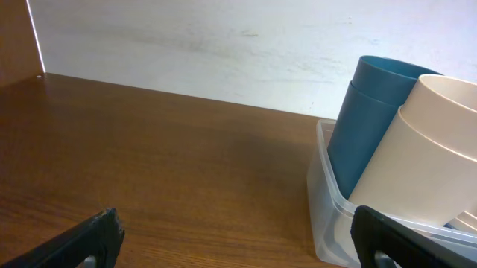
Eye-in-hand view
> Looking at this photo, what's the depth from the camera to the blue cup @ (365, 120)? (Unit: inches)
9.9 inches
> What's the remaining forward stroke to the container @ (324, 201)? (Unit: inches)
5.4 inches
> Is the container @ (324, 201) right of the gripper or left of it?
right
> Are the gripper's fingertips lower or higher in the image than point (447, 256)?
higher
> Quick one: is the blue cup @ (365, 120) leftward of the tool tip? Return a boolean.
false
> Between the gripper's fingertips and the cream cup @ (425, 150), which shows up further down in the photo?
the gripper's fingertips
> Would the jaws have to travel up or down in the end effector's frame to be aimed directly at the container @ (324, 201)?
down
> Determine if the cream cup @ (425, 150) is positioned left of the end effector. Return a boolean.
false
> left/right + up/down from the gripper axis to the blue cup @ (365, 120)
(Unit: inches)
right 5.2 inches, down 1.0 inches
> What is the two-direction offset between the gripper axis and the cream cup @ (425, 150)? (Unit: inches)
right 5.7 inches, down 0.8 inches
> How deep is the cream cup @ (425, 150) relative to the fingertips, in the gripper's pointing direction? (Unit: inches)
3.6 inches
